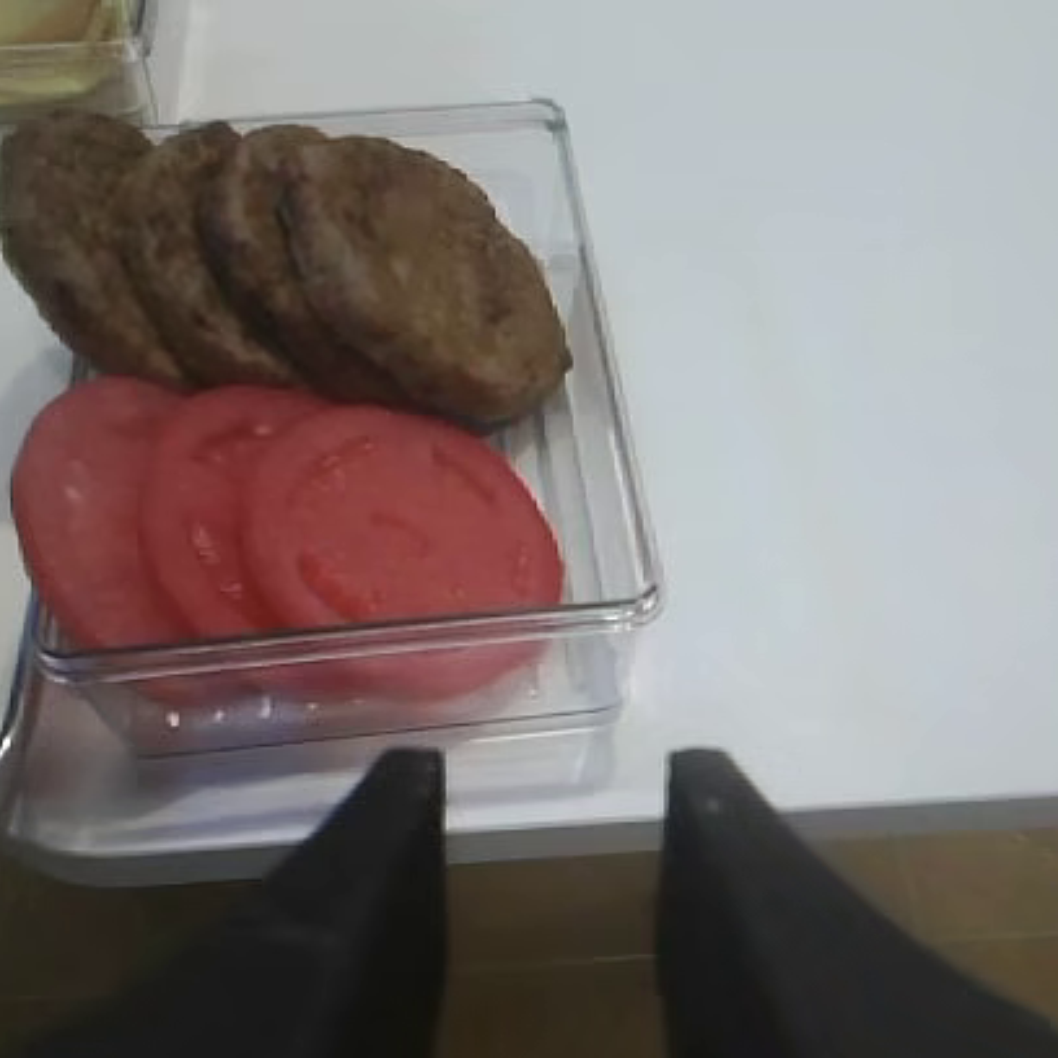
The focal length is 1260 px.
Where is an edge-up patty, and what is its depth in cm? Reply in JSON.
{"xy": [245, 232], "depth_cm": 32.2}
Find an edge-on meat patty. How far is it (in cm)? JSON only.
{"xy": [216, 343], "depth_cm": 31.5}
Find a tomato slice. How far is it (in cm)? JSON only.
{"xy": [208, 447], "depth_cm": 30.2}
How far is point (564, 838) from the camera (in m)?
0.30
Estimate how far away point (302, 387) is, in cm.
32.8
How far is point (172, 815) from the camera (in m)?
0.29
